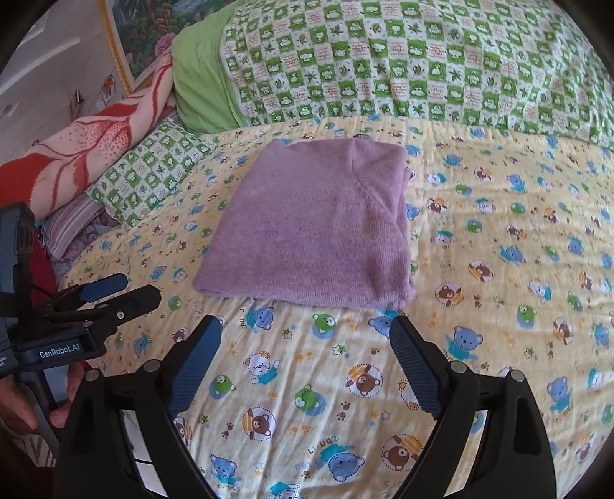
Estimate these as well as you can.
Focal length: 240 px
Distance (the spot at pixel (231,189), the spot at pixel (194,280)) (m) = 0.266
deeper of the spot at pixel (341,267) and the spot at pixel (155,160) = spot at pixel (155,160)
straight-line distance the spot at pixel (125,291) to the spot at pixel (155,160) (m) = 0.388
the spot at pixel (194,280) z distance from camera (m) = 0.260
